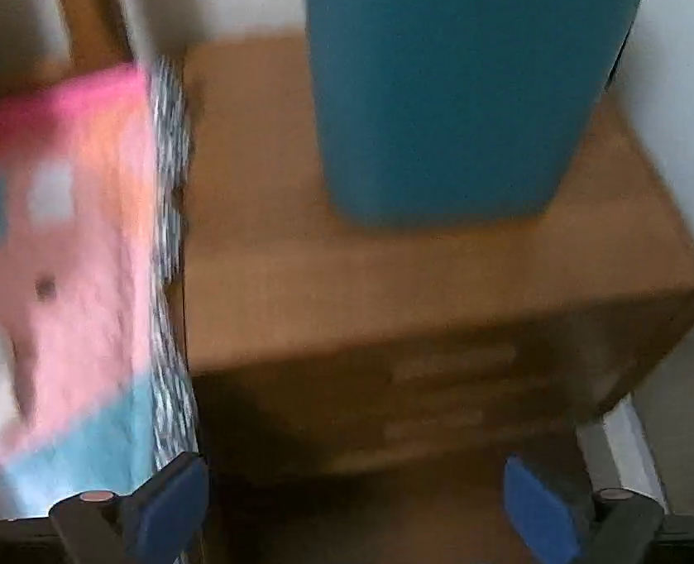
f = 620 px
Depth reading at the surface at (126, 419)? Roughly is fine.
~364 millimetres

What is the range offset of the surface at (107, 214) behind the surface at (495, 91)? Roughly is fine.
~102 millimetres

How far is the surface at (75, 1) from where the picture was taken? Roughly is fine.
~450 millimetres

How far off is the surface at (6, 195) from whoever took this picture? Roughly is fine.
~484 millimetres

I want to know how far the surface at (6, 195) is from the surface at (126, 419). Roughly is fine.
~260 millimetres

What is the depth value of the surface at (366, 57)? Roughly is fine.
~335 millimetres

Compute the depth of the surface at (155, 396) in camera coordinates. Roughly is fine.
~379 millimetres

